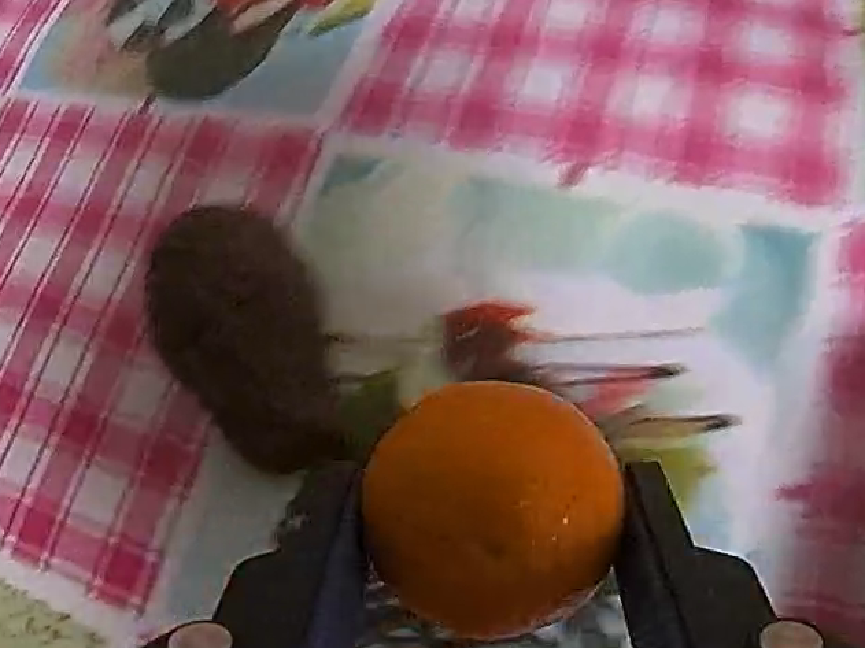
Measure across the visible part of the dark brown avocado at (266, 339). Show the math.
True size ≈ 3.3 cm
Opposite edges: (183, 389), (323, 306)
Apparent size = sqrt((323 - 183)^2 + (389 - 306)^2) = 163 px
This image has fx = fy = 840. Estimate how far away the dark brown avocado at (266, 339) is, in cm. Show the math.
Depth = focal length * true size / apparent size = 840 * 3.3 / 163 = 17.0 cm
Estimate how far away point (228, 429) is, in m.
0.16
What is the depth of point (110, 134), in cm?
22.1
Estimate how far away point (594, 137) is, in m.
0.19
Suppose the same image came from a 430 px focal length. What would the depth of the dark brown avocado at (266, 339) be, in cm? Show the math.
Depth = focal length * true size / apparent size = 430 * 3.3 / 163 = 8.7 cm
